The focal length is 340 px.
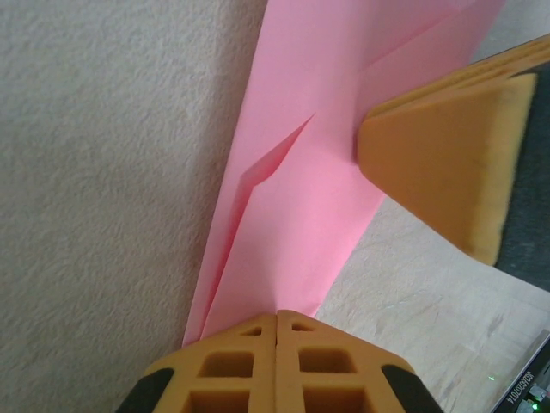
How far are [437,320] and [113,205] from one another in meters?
0.162

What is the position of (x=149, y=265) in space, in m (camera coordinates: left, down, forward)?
(0.025, 0.012, 0.068)

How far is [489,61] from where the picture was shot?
8.2cm

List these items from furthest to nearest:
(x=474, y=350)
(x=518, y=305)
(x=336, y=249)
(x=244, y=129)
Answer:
(x=518, y=305) → (x=474, y=350) → (x=336, y=249) → (x=244, y=129)

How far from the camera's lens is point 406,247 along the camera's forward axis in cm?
12.6

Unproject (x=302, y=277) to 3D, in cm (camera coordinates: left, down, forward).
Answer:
(-0.9, 2.0, 9.4)

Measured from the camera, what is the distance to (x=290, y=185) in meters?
0.081

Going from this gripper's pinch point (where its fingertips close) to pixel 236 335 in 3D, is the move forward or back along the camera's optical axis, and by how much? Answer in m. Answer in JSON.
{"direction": "back", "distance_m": 0.017}

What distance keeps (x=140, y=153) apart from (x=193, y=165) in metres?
0.011

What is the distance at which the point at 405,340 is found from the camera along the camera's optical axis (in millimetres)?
149

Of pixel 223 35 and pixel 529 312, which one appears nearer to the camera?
pixel 223 35

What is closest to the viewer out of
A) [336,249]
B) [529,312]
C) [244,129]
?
[244,129]

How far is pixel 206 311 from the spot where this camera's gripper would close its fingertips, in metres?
0.024

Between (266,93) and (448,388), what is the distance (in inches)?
8.71

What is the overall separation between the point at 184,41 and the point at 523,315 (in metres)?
0.321

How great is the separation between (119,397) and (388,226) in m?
0.092

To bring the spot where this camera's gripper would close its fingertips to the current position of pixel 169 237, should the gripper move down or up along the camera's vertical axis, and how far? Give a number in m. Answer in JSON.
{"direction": "up", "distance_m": 0.028}

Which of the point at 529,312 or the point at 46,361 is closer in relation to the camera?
the point at 46,361

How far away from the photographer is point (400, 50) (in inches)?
3.62

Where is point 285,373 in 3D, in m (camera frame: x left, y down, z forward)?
(-0.003, 0.031, 0.061)

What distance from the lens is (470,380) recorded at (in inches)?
9.05

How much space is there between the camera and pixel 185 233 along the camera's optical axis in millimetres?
71

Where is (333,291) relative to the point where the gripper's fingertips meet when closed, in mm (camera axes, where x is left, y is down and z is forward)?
(-19, -6, 14)

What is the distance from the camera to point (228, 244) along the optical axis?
7.7cm

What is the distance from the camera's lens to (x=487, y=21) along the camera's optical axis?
0.115 metres

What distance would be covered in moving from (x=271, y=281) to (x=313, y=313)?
0.081ft

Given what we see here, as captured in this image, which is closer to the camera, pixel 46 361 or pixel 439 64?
pixel 46 361
